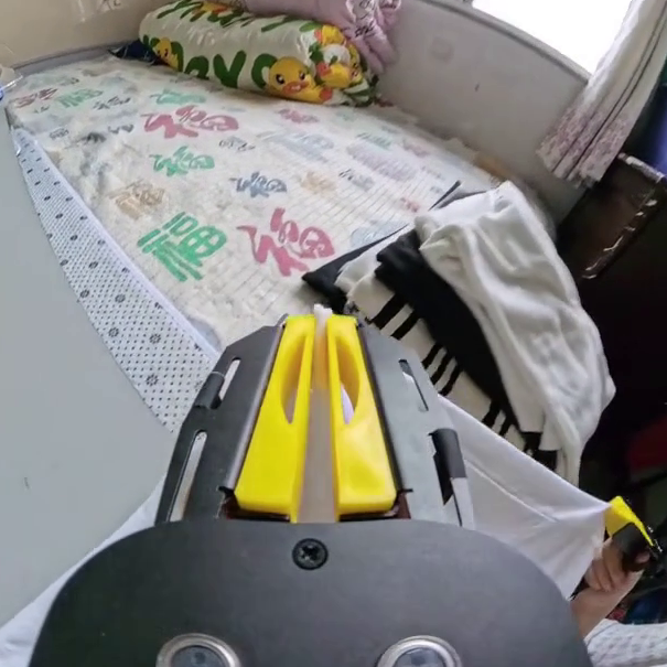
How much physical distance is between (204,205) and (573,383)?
2.579 ft

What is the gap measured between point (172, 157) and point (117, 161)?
0.15 metres

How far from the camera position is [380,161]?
98.9 centimetres

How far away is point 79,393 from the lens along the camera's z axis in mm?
301

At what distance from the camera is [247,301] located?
1.563ft

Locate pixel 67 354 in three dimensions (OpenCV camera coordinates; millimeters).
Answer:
(-353, 34, 319)

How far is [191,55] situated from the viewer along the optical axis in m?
1.12

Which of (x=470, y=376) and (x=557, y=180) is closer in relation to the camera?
(x=470, y=376)

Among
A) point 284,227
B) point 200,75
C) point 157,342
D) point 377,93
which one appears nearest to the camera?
point 157,342

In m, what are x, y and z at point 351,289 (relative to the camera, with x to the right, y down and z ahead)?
(0.028, -0.069, 0.483)

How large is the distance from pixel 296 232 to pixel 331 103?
1231 mm

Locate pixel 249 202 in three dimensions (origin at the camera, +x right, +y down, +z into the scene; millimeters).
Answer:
(-182, -287, 624)

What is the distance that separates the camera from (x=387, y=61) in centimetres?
149.6

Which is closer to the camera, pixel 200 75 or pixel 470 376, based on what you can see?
pixel 470 376

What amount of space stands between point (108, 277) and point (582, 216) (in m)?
1.99

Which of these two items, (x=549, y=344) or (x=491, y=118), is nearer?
(x=549, y=344)

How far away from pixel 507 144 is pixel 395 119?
29.20 inches

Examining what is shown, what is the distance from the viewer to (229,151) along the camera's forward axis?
73.8cm

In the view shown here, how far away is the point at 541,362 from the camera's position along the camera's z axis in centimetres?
42.7

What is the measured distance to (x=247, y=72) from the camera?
1095mm

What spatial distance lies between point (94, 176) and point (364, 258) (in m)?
0.65

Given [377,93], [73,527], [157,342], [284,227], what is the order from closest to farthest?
[73,527] → [157,342] → [284,227] → [377,93]

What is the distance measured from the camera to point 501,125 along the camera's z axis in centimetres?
148.9
